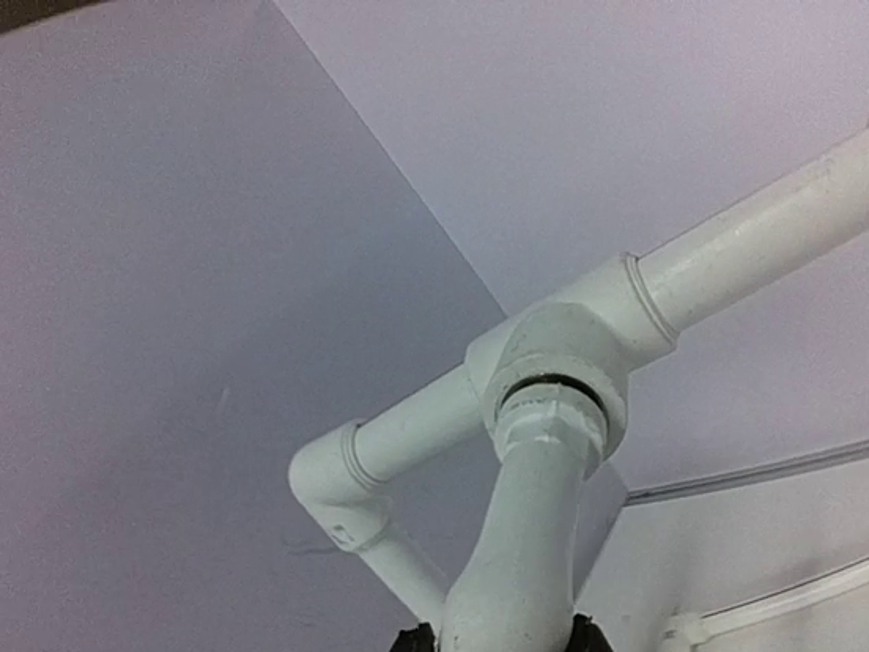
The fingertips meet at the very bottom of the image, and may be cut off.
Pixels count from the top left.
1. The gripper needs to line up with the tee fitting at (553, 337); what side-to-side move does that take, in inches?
right by 0.5 inches
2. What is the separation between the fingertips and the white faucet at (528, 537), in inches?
0.9 inches
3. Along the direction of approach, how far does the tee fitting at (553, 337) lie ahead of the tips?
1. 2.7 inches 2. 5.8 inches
1
